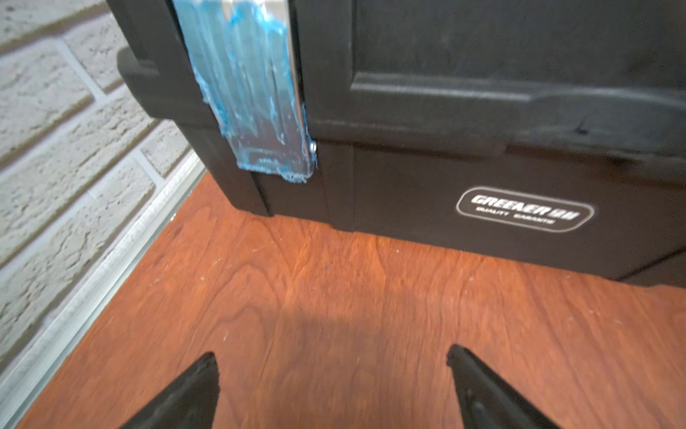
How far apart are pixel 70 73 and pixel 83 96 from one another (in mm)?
17

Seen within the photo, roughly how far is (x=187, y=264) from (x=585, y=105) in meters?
0.242

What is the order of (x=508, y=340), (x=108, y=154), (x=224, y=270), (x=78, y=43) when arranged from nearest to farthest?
(x=508, y=340) → (x=224, y=270) → (x=78, y=43) → (x=108, y=154)

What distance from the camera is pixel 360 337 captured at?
5.74 inches

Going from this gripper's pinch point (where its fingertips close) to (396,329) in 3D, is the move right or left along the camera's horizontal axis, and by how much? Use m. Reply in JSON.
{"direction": "right", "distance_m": 0.034}

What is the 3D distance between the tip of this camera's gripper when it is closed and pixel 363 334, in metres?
0.056

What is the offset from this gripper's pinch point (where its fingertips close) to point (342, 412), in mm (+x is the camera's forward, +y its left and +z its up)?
(30, -1, -46)

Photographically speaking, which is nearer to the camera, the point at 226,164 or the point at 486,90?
the point at 486,90

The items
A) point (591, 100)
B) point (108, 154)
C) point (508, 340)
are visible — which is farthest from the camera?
point (108, 154)

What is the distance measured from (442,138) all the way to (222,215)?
192 millimetres

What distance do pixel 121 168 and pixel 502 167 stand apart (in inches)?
13.21

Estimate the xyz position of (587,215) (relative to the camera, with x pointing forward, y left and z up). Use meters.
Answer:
(0.114, -0.118, 0.000)

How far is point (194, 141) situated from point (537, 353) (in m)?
0.227

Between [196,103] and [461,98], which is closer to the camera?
[461,98]

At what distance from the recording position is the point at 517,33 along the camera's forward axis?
0.238 ft

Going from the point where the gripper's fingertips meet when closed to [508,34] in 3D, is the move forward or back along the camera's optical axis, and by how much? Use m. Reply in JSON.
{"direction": "back", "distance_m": 0.022}

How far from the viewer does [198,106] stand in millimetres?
113

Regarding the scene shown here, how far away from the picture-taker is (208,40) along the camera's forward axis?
0.288 ft

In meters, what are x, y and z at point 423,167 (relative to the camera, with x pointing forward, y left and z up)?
(0.115, -0.040, 0.022)

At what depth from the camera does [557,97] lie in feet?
0.260

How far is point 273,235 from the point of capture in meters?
0.196

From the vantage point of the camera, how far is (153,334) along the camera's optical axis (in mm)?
162

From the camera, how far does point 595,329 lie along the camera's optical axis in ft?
0.454

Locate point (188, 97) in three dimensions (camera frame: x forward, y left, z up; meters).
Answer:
(0.110, 0.070, 0.051)

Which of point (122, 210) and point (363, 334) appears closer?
point (363, 334)

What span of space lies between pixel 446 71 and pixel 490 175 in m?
0.050

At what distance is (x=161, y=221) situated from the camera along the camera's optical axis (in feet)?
0.833
